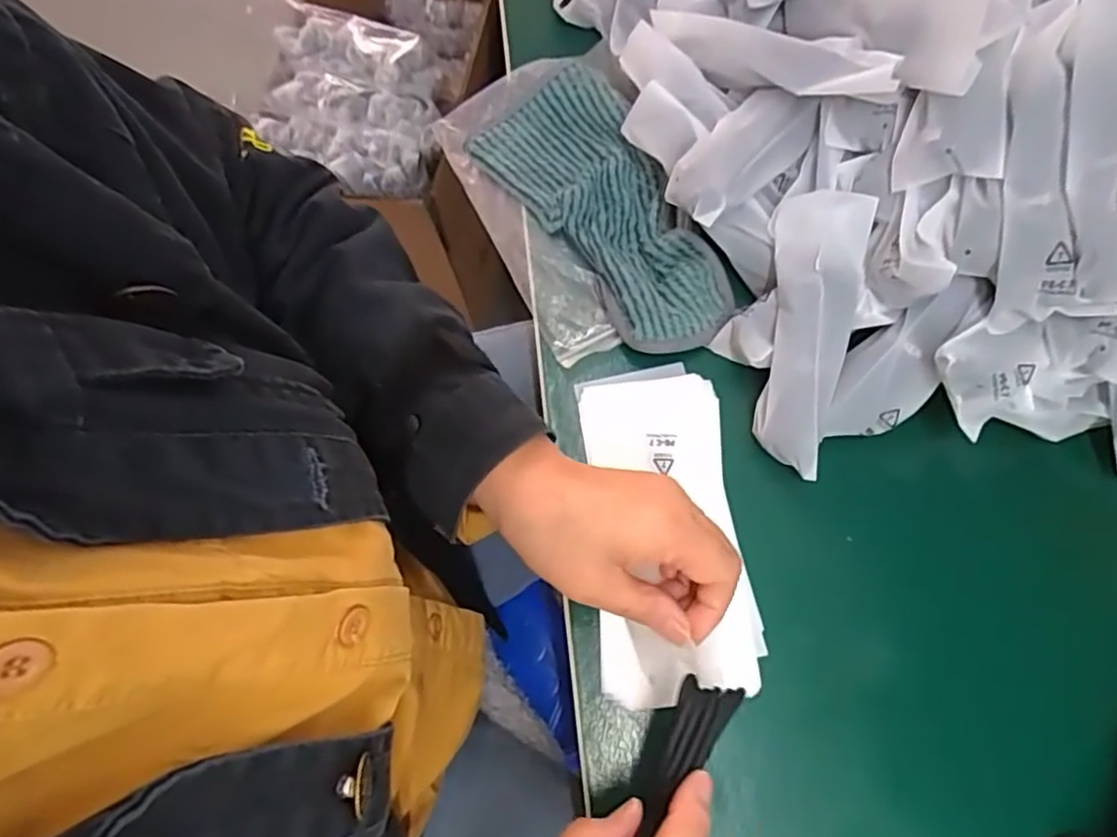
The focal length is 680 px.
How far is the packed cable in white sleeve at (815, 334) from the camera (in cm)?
37.8
